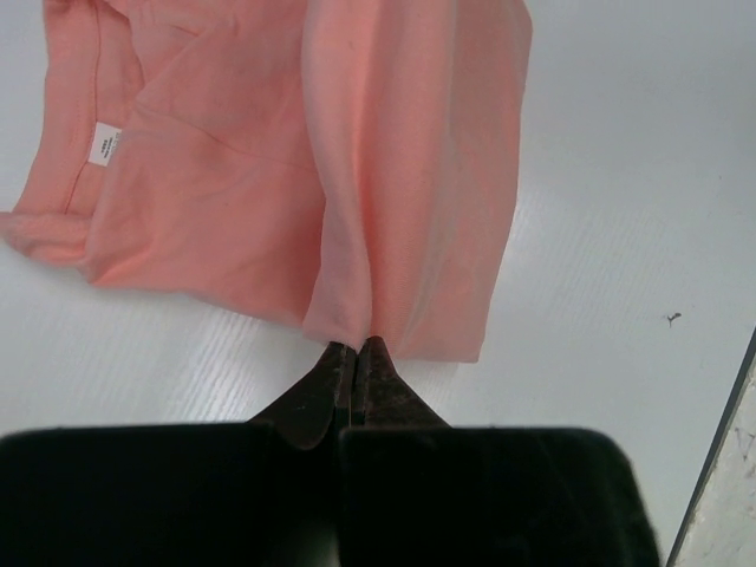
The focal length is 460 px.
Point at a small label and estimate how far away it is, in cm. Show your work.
Pixel: (106, 138)
Edge pixels: (98, 165), (109, 125)
Size in the image = sqrt((109 - 98)^2 + (165 - 125)^2) = 41 px
Real size: about 2.4 cm
Distance = focal length * real size / size in the image = 460 * 2.4 / 41 = 26.9 cm
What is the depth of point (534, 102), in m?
0.326
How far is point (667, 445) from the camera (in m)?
0.345
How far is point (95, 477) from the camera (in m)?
0.032
